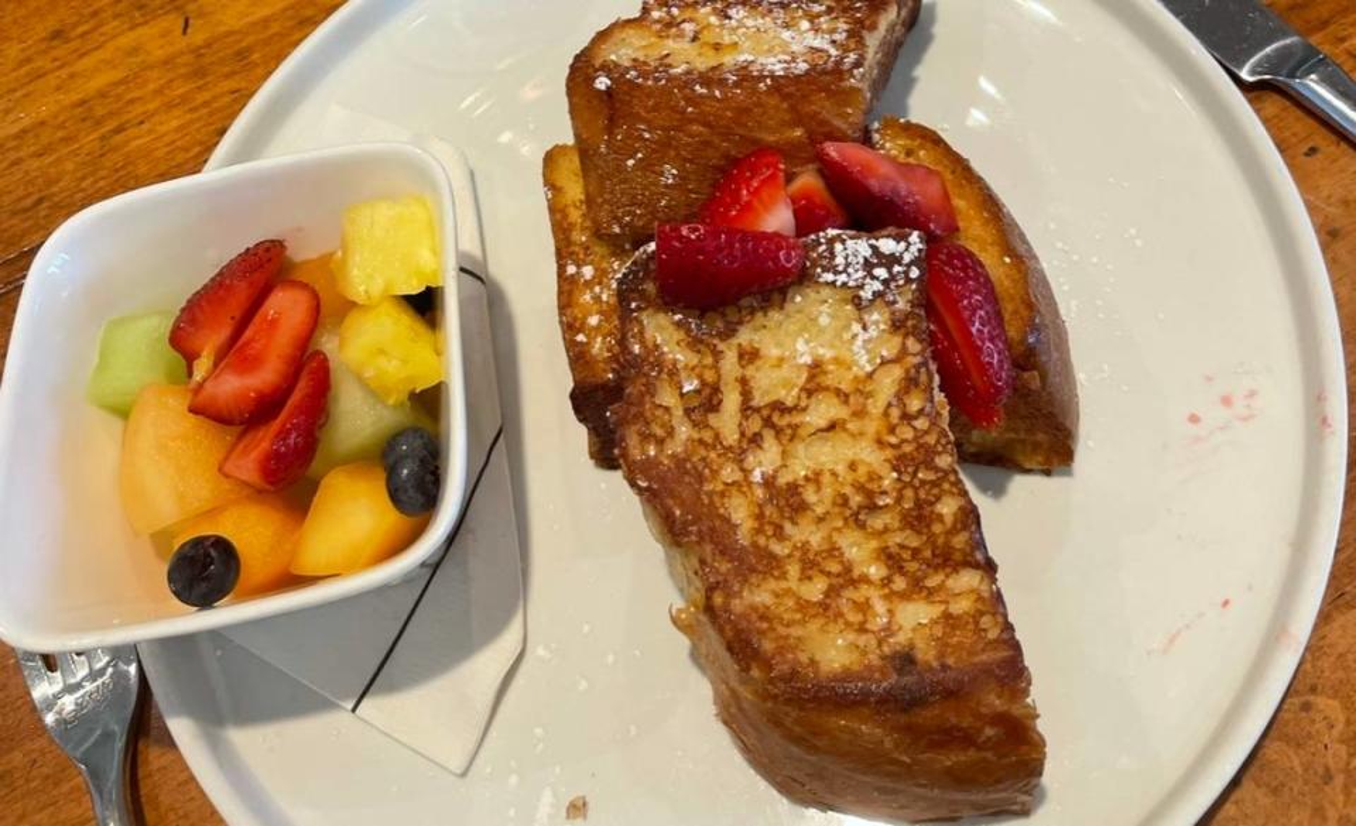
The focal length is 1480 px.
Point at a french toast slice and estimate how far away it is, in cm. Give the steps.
Location: (828, 535)
Opposite edges: (650, 252), (934, 815)
Apparent size = √((934 − 650)² + (815 − 252)²) = 631 px
Physical size ≈ 13.4 cm
Depth = focal length × physical size ÷ apparent size = 1480 × 13.4 ÷ 631 = 31.4 cm
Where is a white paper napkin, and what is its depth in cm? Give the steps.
Location: (464, 588)
Opposite edges: (407, 746), (464, 158)
Apparent size = √((464 − 407)² + (746 − 158)²) = 591 px
Physical size ≈ 13.5 cm
Depth = focal length × physical size ÷ apparent size = 1480 × 13.5 ÷ 591 = 33.8 cm
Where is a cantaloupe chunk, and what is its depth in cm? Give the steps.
Location: (173, 461)
Opposite edges: (167, 386), (177, 521)
Apparent size = √((177 − 167)² + (521 − 386)²) = 135 px
Physical size ≈ 3.0 cm
Depth = focal length × physical size ÷ apparent size = 1480 × 3.0 ÷ 135 = 32.9 cm
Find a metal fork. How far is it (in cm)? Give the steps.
Location: (91, 717)
Opposite edges: (72, 654), (120, 825)
Apparent size = √((120 − 72)² + (825 − 654)²) = 178 px
Physical size ≈ 4.0 cm
Depth = focal length × physical size ÷ apparent size = 1480 × 4.0 ÷ 178 = 33.3 cm
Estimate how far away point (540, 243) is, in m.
0.38
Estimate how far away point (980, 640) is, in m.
0.30
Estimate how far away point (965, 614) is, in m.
0.30
